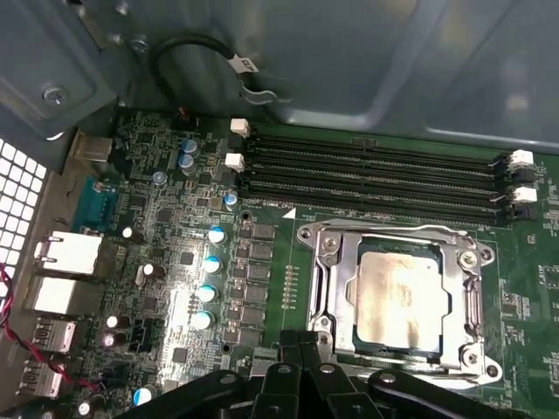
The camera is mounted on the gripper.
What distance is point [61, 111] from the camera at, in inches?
5.3 inches

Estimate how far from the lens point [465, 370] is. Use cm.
15.8 centimeters

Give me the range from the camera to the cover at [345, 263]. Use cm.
17.0 centimeters

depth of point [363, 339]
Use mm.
159 millimeters

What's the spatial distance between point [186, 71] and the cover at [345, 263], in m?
0.120 meters

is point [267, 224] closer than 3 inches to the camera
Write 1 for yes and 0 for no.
0

